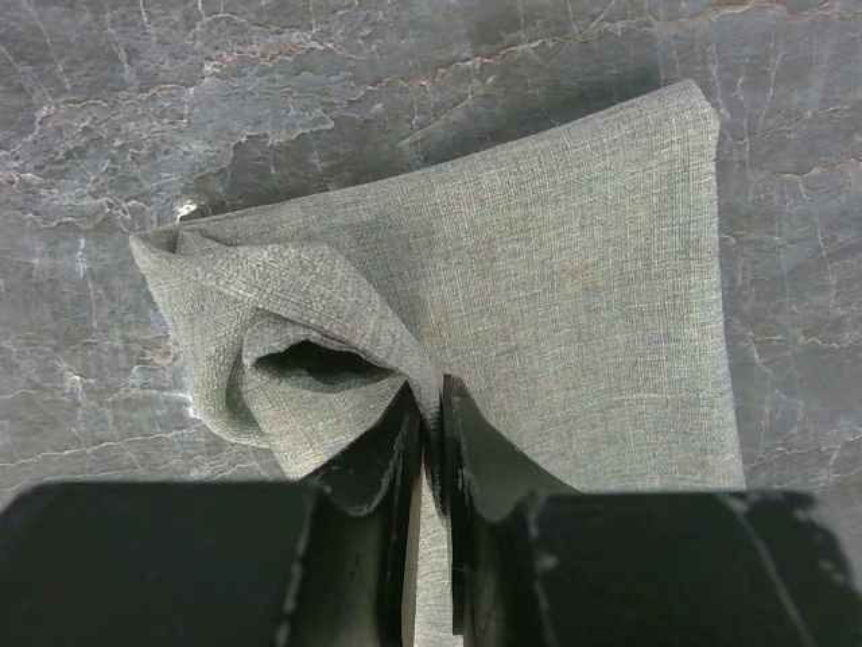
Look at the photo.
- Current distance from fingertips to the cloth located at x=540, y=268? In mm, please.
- 57 mm
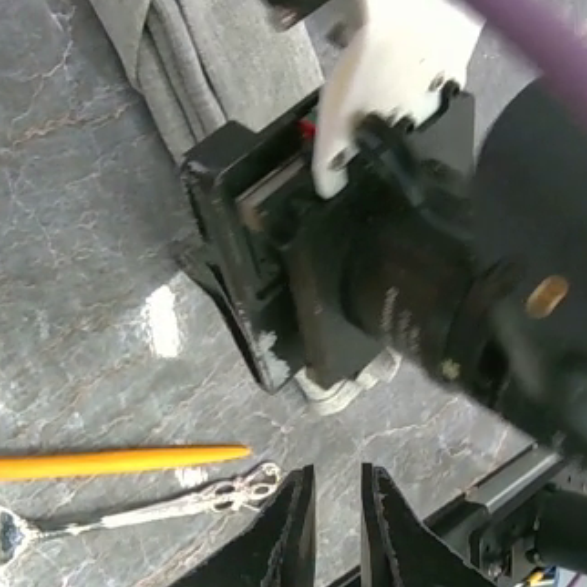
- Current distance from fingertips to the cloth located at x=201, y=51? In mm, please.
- 195 mm
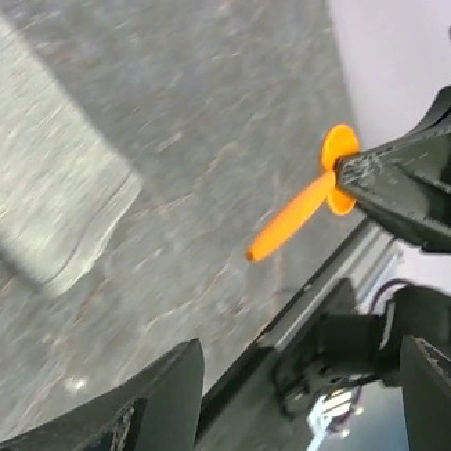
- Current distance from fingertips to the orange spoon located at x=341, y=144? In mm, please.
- 139 mm
